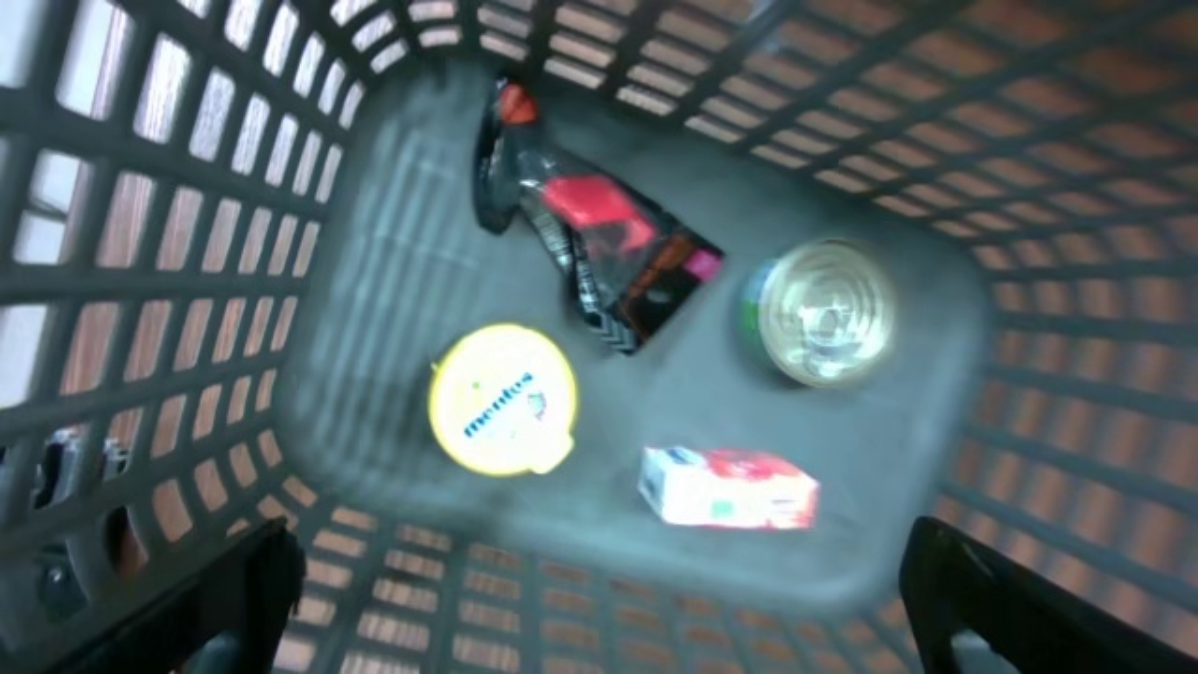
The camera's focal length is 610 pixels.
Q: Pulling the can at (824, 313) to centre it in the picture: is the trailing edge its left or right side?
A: right
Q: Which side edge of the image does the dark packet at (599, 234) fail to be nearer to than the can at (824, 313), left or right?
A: right
